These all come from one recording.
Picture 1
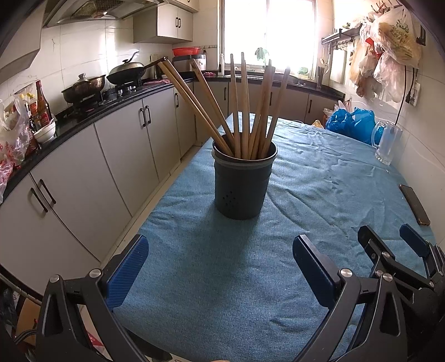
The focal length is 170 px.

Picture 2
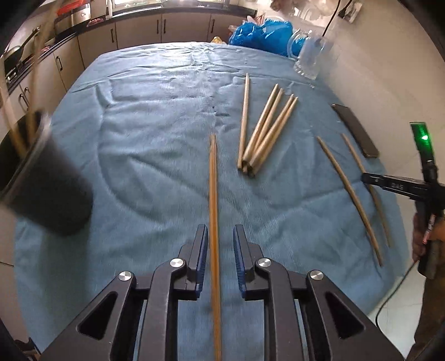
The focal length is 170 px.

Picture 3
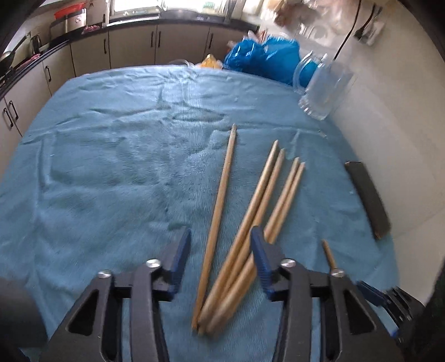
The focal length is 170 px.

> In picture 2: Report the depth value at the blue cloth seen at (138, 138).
186 millimeters
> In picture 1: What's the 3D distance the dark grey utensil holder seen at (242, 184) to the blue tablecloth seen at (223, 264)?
100 millimeters
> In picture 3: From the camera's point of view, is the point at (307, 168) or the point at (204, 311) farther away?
The point at (307, 168)
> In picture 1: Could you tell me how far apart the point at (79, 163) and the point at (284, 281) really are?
858 millimeters
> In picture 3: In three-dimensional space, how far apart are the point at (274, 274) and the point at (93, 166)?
200 millimeters
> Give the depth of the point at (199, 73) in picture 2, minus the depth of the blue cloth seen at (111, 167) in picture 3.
117 millimeters
